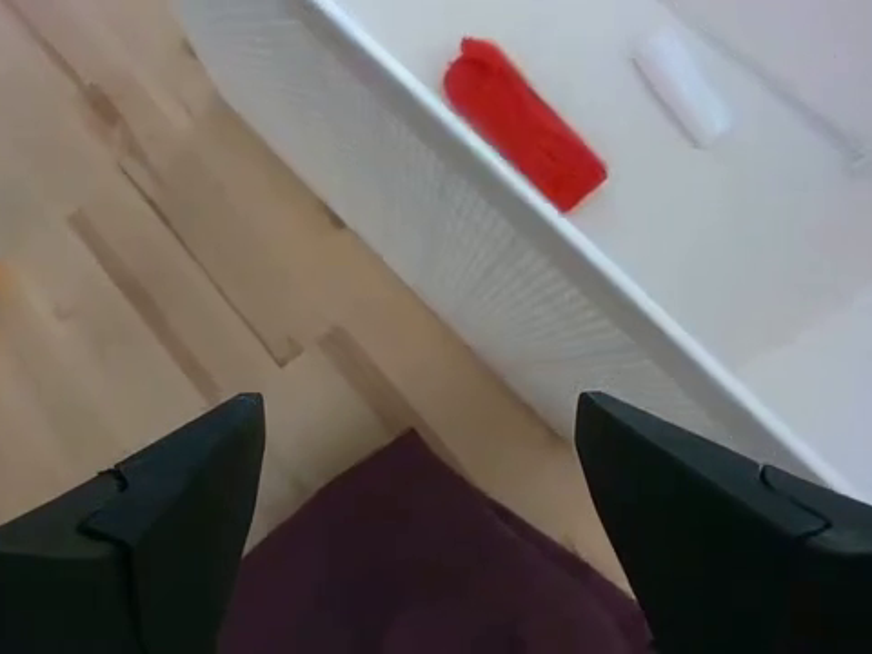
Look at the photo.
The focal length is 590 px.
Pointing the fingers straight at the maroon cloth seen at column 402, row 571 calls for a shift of 0.3 cm to the left and 13.2 cm down.
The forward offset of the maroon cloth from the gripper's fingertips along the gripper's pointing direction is 10.7 cm.
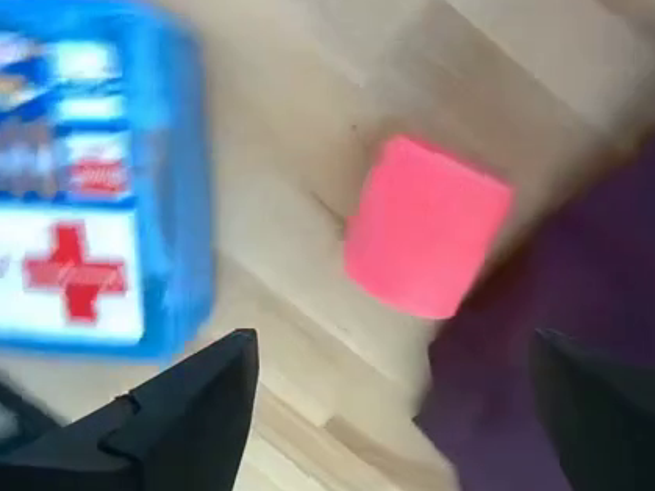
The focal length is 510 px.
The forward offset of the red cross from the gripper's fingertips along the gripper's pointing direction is 8.0 cm.
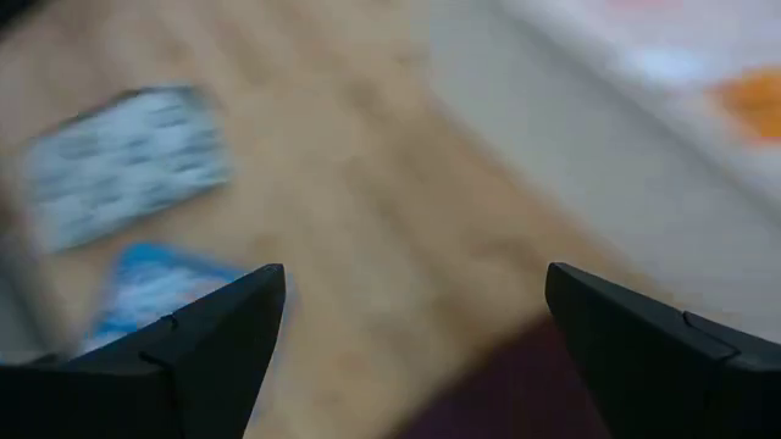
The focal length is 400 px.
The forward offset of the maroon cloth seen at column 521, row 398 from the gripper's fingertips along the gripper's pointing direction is 12.1 cm.
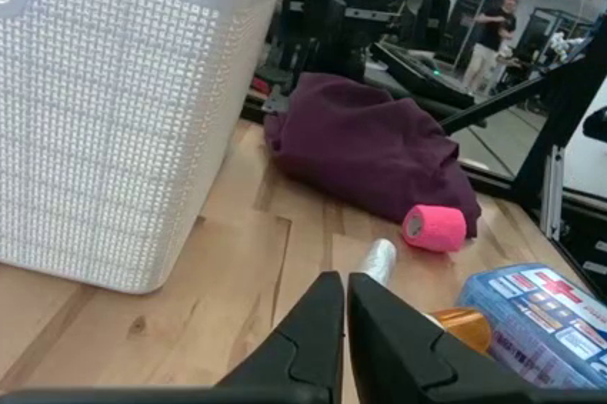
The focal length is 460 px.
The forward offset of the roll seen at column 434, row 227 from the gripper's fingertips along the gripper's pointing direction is 35.4 cm.
